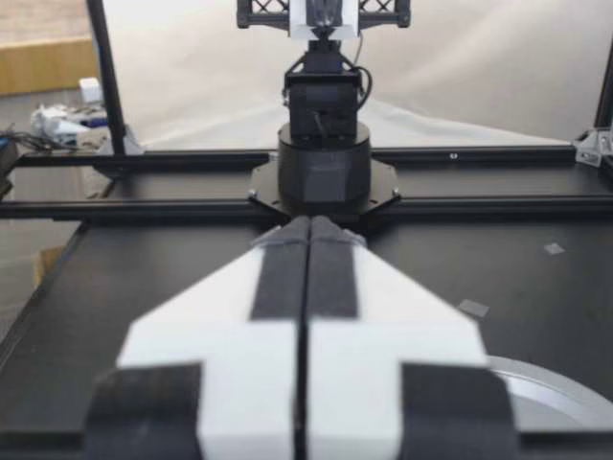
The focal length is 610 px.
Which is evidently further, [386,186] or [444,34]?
[444,34]

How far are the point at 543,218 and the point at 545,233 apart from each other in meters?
0.040

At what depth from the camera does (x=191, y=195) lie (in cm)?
86.2

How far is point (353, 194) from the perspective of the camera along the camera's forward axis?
76.3 cm

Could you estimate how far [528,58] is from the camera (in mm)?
973

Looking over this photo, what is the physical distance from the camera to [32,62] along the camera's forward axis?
292.9cm

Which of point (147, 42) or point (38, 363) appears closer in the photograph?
point (38, 363)

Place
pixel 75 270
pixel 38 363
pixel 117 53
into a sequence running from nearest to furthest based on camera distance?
pixel 38 363
pixel 75 270
pixel 117 53

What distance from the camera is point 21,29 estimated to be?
3.065 metres

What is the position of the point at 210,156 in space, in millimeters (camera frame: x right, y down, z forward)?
(-144, -127, 945)

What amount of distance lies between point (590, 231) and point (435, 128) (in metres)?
0.370

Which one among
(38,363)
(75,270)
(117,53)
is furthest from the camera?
(117,53)

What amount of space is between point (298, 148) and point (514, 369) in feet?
1.178

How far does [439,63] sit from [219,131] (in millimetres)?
387

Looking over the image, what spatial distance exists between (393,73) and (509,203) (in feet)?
1.248

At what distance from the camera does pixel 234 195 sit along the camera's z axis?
2.810 feet

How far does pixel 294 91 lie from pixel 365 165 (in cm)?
12.7

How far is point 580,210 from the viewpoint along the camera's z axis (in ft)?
2.612

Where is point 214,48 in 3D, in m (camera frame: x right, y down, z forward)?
(-0.138, -0.295, 0.944)

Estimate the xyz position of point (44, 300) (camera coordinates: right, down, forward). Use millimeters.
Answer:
(-278, 66, 655)

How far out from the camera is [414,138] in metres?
1.037

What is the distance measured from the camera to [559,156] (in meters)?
0.946

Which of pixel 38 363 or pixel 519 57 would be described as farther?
pixel 519 57
